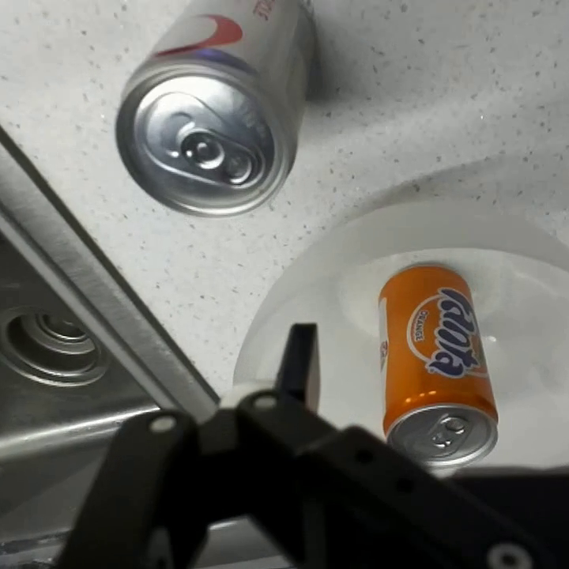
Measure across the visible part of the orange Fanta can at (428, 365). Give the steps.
Actual size ≈ 5.3 cm
Edge pixels: (382, 367), (486, 363)
Size in the image = √((486 - 382)² + (367 - 363)²) = 104 px
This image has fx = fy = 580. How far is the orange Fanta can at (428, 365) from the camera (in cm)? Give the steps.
Depth = focal length × actual size / size in the image = 580 × 5.3 / 104 = 29.6 cm
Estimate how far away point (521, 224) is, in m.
0.26
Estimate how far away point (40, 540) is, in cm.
58.6
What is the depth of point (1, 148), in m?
0.29
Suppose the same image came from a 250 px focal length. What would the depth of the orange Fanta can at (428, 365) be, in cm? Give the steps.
Depth = focal length × actual size / size in the image = 250 × 5.3 / 104 = 12.7 cm
